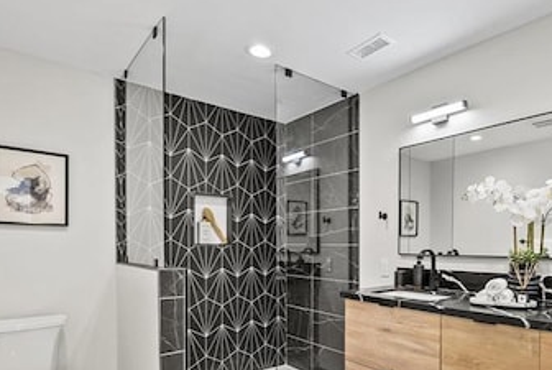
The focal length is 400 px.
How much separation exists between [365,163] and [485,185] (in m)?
1.21

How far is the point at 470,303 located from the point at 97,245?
8.69 feet

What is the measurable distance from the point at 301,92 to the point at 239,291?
6.14 ft

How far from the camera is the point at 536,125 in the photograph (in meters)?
2.03

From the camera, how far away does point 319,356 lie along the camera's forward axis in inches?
127

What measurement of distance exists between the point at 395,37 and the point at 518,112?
34.3 inches

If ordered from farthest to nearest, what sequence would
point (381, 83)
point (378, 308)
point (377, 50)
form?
1. point (381, 83)
2. point (377, 50)
3. point (378, 308)

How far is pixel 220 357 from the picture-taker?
361 centimetres

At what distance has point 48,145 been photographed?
315 cm

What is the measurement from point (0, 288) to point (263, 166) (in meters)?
2.16

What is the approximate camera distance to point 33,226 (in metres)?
3.04

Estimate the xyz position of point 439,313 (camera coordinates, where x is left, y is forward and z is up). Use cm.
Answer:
(-82, 181, -64)

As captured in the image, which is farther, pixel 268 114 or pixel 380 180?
pixel 268 114

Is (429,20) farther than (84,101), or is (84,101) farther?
(84,101)

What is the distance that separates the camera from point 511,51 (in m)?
2.22

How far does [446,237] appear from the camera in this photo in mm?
2487

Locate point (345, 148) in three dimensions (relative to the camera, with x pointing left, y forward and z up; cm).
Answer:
(-62, 335, 29)

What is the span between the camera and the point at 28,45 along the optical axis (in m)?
3.04

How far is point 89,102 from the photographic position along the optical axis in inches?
132

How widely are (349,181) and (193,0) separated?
5.40ft

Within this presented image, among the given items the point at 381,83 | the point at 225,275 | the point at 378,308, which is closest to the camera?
the point at 378,308

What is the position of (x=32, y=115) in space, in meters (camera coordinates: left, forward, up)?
(1.53, 3.14, 0.41)

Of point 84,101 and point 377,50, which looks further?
point 84,101
